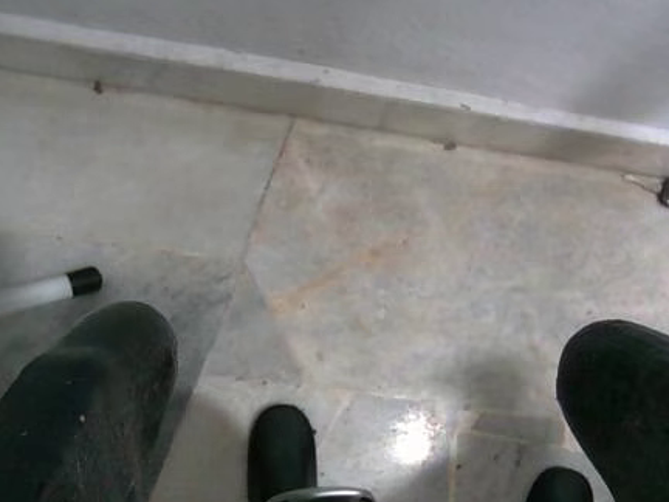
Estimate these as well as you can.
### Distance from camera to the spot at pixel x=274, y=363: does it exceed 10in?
yep

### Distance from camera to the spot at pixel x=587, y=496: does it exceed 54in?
nope

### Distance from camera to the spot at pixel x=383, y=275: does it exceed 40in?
nope

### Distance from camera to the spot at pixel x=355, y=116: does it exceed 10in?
yep

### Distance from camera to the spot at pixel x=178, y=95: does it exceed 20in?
yep

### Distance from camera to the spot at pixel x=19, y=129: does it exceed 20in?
yep

